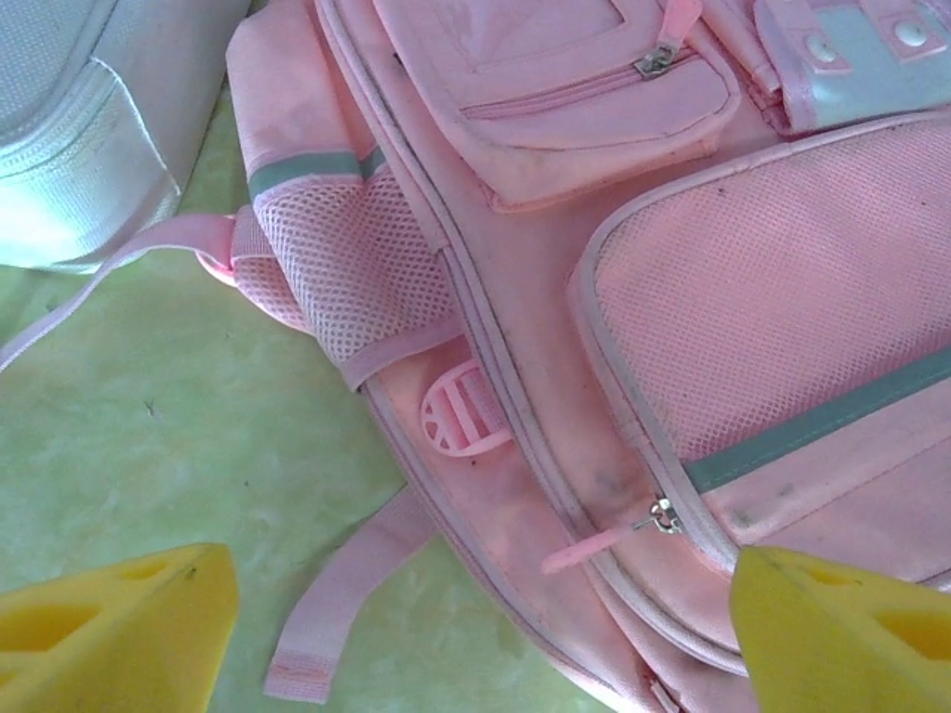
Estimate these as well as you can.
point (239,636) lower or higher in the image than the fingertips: lower
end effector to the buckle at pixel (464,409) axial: 10.4 cm
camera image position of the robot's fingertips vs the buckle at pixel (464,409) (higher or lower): lower
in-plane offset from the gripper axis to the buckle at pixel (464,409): 0.7 cm left / 4.5 cm down
